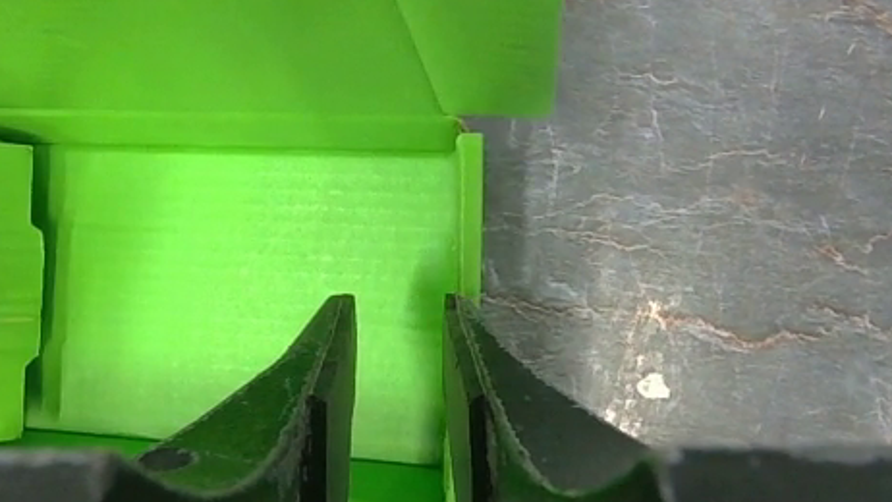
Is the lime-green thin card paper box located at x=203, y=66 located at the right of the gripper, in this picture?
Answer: No
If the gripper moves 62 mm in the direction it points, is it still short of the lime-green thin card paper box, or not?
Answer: No
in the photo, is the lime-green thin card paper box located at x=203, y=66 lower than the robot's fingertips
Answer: No
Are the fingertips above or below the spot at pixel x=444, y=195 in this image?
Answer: Below
